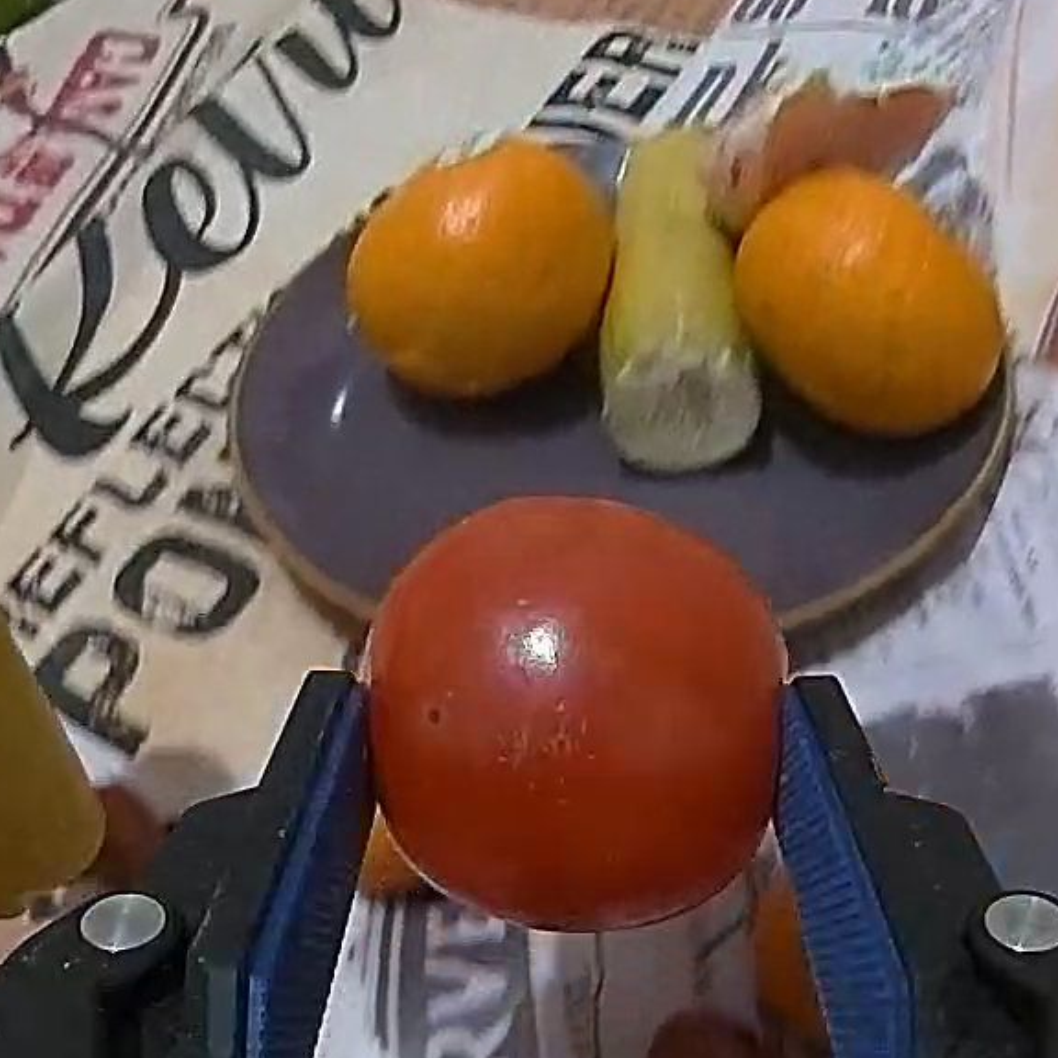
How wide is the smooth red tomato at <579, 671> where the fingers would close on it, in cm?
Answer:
4.0 centimetres
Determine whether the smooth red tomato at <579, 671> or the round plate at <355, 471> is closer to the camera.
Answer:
the smooth red tomato
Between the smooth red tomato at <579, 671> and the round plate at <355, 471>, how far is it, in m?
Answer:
0.180 metres
